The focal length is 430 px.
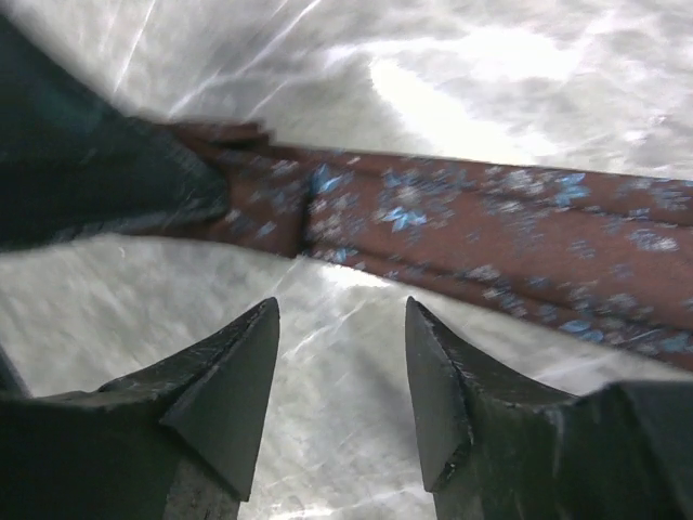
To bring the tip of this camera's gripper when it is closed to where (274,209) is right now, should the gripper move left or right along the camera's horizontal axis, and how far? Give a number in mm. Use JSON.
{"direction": "left", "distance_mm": 26}

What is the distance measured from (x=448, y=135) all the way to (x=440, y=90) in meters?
0.018

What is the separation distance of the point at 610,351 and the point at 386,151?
0.110 metres

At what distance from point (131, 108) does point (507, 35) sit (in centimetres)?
18.8

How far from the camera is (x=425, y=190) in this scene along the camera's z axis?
0.163m

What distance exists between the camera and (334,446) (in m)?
0.182

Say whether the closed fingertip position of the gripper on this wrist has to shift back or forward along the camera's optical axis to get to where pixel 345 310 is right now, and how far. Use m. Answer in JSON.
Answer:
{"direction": "forward", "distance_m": 0.030}

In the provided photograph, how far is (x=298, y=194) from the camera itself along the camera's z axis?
16.6 cm

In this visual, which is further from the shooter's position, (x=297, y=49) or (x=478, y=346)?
(x=297, y=49)

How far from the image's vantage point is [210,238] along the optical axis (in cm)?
16.7

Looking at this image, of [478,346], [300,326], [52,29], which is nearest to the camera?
[478,346]

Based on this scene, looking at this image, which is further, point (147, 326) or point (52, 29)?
point (52, 29)

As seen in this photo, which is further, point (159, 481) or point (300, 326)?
point (300, 326)

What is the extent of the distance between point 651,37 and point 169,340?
237 mm

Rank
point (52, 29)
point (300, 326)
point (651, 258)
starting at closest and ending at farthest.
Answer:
point (651, 258) < point (300, 326) < point (52, 29)

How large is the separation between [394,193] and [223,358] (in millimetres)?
97

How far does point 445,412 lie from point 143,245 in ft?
0.634

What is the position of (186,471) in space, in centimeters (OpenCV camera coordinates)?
(-2.9, 3.6, 7.2)

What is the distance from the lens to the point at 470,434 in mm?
63

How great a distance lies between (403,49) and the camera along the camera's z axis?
171 mm

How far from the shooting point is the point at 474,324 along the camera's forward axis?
160 millimetres

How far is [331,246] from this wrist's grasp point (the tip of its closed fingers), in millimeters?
38

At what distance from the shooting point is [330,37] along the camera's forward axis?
182mm

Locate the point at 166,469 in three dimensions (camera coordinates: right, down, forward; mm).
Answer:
(-29, 32, 64)

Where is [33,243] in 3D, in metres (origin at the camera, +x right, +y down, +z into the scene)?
(-0.087, -0.004, 0.114)

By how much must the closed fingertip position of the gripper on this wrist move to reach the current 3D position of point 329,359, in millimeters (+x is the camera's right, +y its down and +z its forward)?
(-6, 25, 33)

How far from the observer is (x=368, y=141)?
176 millimetres
